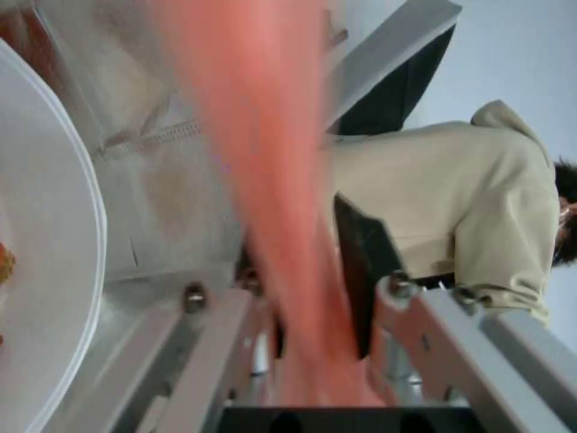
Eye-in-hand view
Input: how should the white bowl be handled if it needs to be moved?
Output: grip it gently by the rim and keep it level so what's inside doesn't spill.
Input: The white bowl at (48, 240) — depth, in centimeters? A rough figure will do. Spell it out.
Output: twenty-six centimetres
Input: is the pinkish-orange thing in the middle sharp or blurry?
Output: quite blurry
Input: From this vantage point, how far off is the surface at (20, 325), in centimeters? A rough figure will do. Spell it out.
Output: twenty-five centimetres
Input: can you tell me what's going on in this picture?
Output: a gripper with a blurry pinkish-orange thing in front of it is near a white bowl and some clear plastic packaging, with a person in a beige top in the background.
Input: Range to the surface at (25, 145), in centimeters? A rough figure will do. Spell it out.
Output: twenty-four centimetres
